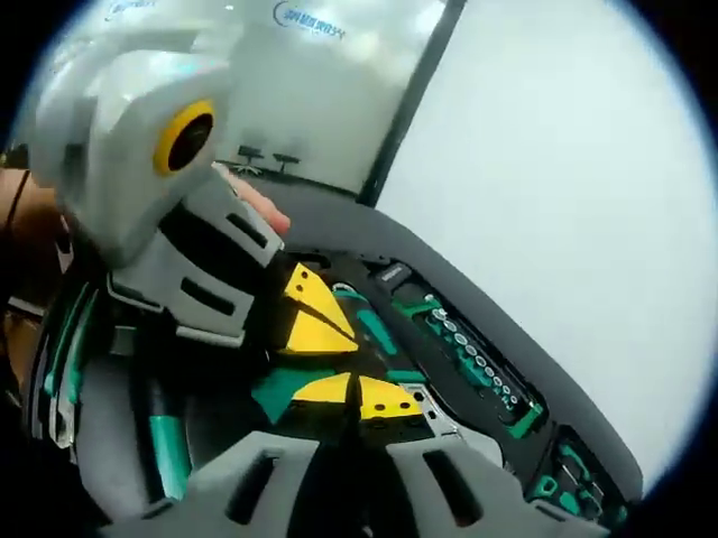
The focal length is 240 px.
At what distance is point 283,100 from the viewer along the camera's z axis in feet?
1.817

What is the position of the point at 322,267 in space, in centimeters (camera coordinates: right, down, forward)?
(-3.7, -0.1, 25.3)

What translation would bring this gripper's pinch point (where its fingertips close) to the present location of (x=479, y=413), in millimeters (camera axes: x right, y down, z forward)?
(80, 53, 7)

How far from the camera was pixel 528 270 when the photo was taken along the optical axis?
0.421 metres

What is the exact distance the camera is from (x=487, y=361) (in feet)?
0.676

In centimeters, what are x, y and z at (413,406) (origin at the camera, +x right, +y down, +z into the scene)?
(2.2, 5.5, 8.0)

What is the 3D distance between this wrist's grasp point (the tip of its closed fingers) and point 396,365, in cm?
3.6

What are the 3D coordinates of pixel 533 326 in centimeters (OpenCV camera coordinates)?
(38.3, 12.8, 40.0)

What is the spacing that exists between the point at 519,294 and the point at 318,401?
0.518m

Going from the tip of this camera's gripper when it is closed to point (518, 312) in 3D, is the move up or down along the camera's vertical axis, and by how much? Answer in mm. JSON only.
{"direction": "down", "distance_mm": 43}

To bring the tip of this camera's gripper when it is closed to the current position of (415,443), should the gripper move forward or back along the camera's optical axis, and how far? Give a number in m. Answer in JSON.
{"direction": "back", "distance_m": 0.071}

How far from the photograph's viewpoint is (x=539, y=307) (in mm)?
394

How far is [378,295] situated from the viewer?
23.7cm

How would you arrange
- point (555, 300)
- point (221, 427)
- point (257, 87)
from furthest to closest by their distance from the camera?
point (257, 87) > point (555, 300) > point (221, 427)

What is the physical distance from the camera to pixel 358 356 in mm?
153

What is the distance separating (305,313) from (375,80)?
32.36 inches

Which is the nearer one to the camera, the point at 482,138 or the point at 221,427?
the point at 221,427

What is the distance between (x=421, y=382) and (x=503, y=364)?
0.443 ft

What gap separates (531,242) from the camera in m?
0.417

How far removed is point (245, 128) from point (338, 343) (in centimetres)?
70.1

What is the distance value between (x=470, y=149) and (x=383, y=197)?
1.232ft

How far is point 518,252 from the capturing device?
1.455 feet

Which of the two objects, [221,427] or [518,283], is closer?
[221,427]

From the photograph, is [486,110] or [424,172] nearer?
[486,110]

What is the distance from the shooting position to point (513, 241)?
0.456m

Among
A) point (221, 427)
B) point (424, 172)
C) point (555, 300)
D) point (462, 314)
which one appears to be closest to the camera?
point (221, 427)

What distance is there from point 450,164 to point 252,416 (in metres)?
0.707
